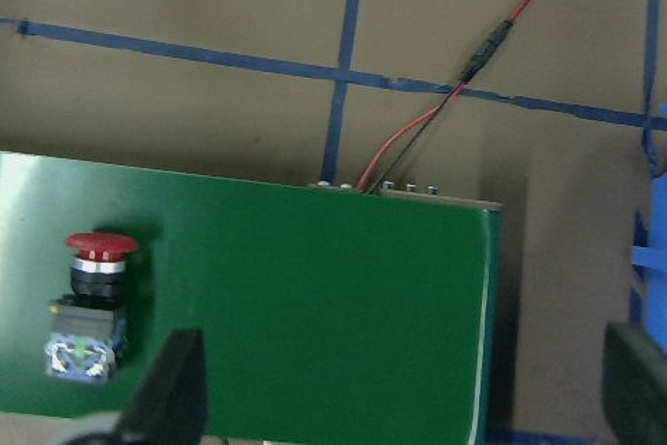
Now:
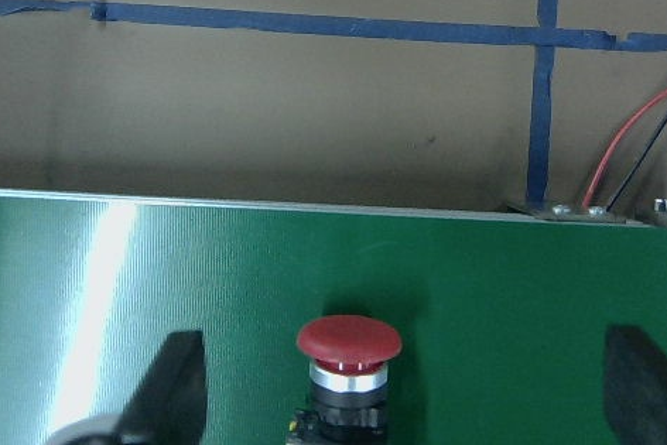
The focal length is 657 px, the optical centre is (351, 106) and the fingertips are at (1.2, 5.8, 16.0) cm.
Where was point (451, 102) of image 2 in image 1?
[273, 114]
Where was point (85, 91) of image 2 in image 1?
[4, 82]
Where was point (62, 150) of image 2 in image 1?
out of view
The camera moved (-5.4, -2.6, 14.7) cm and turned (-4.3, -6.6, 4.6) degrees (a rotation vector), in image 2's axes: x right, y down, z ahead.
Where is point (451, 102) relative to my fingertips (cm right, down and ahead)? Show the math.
Same point in image 1: (273, 114)
Lens distortion: small
With the camera's turn undone = (273, 114) rotated by (4.3, 6.6, -4.6) degrees = (348, 68)
Disparity in x = 348 - 451 = -103 px
Pixels from centre = 348 - 351 = -3 px
Depth = (focal length * move right - pixels from centre * move ahead) / disparity = (657 * (-5.4) - (-3) * 14.7) / (-103) = (-3547.8 - (-44.1)) / (-103) = -3503.7 / (-103) = 34.0 cm
Right of the camera = (x - centre x) * depth / focal length = (451 - 351) * 34.0 / 657 = 5.2 cm
Down from the camera = (y - centre y) * depth / focal length = (102 - 106) * 34.0 / 657 = -0.2 cm
From the fingertips = (right, down, depth) - fingertips = (5.2, -0.2, 34.0) - (1.2, 5.8, 16.0) = (4.0, -6.0, 18.0) cm
If I closed now, would that point be between the fingertips? no
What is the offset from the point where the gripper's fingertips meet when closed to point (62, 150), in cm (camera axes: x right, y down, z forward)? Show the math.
Same point in image 1: out of view, so can't triangulate
Estimated depth: about 34.6 cm
Right of the camera = (x - centre x) * depth / focal length = (62 - 351) * 34.6 / 657 = -15.2 cm
Down from the camera = (y - centre y) * depth / focal length = (150 - 106) * 34.6 / 657 = 2.3 cm
From the fingertips = (right, down, depth) - fingertips = (-15.2, 2.3, 34.6) - (1.2, 5.8, 16.0) = (-16.4, -3.5, 18.6) cm
If I closed now, would that point be between the fingertips? no
